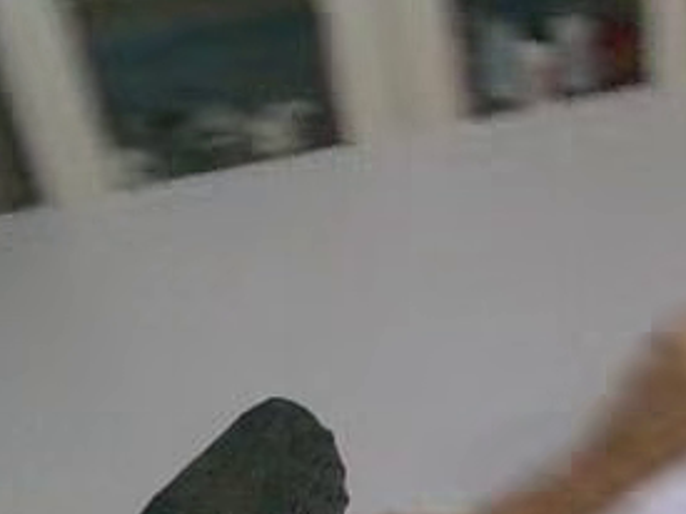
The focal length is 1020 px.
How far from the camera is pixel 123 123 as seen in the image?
103.3 centimetres

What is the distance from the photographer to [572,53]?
1.171 meters

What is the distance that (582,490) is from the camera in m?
0.254

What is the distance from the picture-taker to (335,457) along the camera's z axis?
104 mm

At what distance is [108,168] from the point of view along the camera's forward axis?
40.21 inches

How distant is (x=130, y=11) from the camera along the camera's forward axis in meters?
0.995

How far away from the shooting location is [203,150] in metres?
1.071

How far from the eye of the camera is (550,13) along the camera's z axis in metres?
1.138

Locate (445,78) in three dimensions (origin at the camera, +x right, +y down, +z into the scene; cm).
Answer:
(10.7, -18.1, 106.3)

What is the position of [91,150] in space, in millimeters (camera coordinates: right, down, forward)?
(-230, -95, 1006)

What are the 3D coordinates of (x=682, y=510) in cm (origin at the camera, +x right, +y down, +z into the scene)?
(8.0, 6.0, 22.8)

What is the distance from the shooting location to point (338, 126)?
1.071 meters
